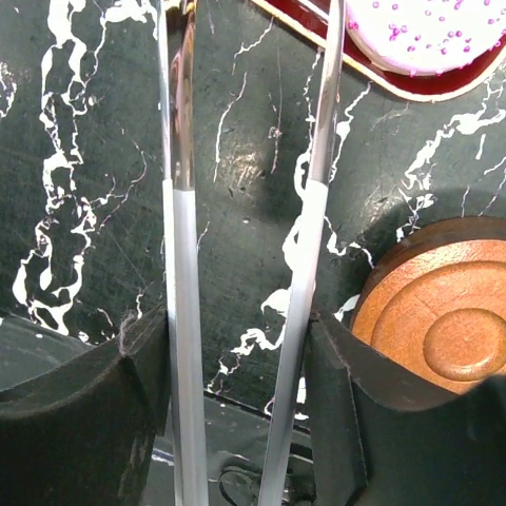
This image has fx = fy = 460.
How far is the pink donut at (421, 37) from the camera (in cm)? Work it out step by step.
Actual size: about 5.2 cm
Edges: (352, 37), (500, 37)
Apparent size = 500 - 352 = 148 px
Distance = focal length * actual size / apparent size = 460 * 5.2 / 148 = 16.2 cm
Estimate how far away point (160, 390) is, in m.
0.115
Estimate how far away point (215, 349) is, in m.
0.274
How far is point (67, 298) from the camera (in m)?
0.274
